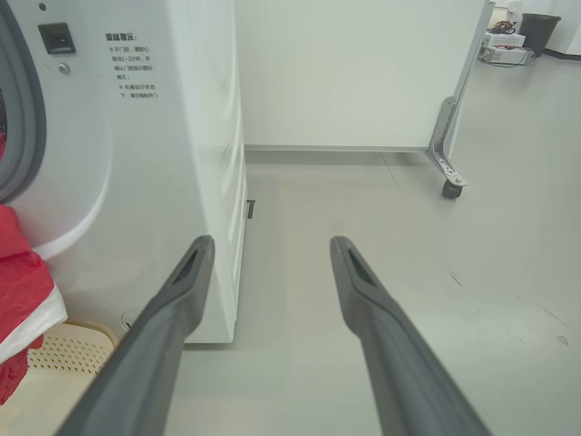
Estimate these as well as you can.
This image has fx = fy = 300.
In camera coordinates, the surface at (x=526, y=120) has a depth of 149 centimetres.
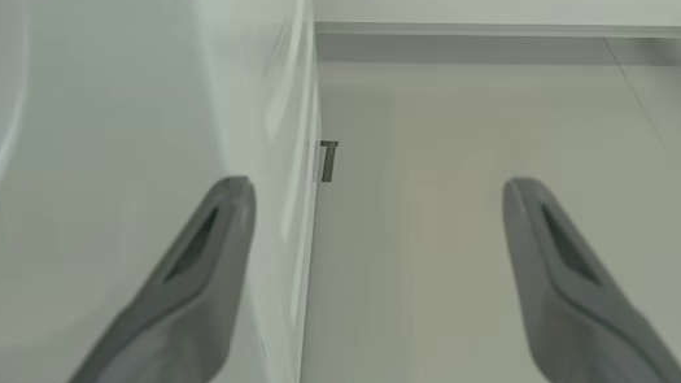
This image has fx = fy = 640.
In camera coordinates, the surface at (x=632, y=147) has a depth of 85 centimetres.
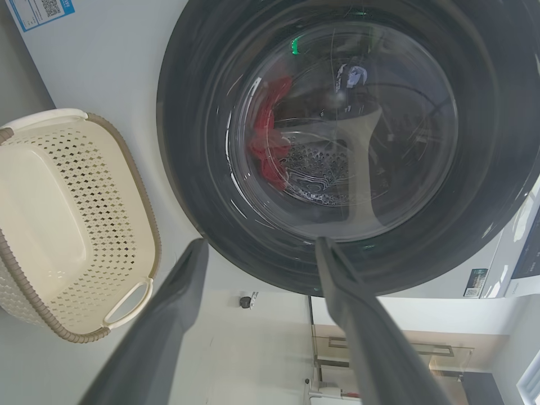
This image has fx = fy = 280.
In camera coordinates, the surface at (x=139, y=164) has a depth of 47 centimetres.
